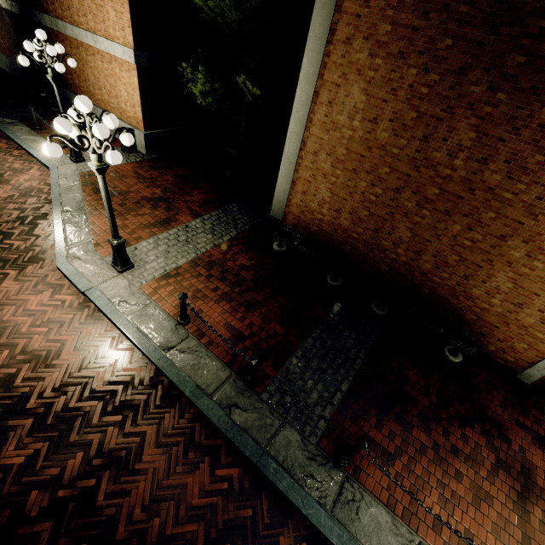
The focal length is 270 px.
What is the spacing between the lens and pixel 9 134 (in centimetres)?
1055

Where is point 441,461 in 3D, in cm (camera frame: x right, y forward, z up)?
(307, 494, -342)

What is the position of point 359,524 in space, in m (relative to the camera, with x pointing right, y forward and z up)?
(1.30, 4.06, -3.75)

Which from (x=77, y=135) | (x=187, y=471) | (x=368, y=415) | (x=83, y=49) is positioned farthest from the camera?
(x=83, y=49)

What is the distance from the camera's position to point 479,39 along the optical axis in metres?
4.56

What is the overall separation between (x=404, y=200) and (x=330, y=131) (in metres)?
2.46

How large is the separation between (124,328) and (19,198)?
618 centimetres

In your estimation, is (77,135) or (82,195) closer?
(77,135)

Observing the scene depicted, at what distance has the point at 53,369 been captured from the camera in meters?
4.93

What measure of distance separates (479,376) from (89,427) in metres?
8.14

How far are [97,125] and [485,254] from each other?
25.7 feet

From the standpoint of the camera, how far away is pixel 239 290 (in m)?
6.99

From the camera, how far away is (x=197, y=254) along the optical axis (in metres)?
7.65

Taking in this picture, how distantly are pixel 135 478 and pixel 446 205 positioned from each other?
7.62 m

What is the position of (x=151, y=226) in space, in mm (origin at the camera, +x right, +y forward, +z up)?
(-3639, 8172, 1366)

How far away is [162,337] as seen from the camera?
5.62 m

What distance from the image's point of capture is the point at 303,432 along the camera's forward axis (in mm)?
4828

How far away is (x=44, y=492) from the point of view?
3775 millimetres

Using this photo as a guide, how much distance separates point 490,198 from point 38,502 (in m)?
8.98

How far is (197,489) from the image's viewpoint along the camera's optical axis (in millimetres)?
4105

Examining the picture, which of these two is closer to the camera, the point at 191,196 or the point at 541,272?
the point at 541,272

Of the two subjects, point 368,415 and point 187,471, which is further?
point 368,415

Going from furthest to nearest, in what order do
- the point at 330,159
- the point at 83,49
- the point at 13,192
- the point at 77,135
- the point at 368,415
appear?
the point at 83,49 > the point at 13,192 > the point at 330,159 > the point at 368,415 > the point at 77,135
